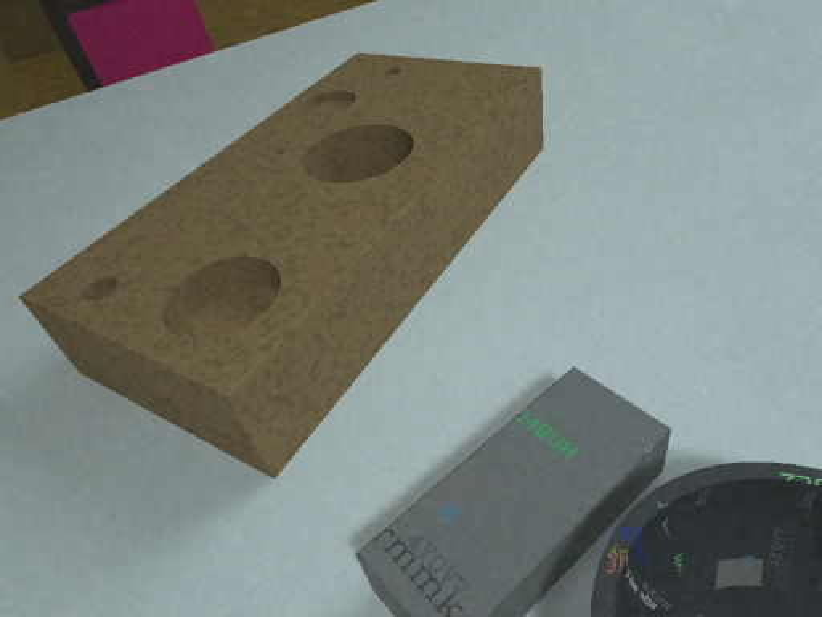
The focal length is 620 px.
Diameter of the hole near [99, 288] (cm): 1.2
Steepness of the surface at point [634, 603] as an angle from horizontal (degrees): 65
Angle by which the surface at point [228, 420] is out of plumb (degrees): 0
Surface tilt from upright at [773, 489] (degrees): 4
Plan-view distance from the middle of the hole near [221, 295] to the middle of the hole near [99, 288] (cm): 4.8
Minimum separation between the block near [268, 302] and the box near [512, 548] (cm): 4.9
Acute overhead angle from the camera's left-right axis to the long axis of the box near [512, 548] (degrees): 40
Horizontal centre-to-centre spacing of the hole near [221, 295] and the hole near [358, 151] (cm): 8.9
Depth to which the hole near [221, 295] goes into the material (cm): 1.4
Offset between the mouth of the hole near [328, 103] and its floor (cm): 0.5
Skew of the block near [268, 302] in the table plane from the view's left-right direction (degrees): 58
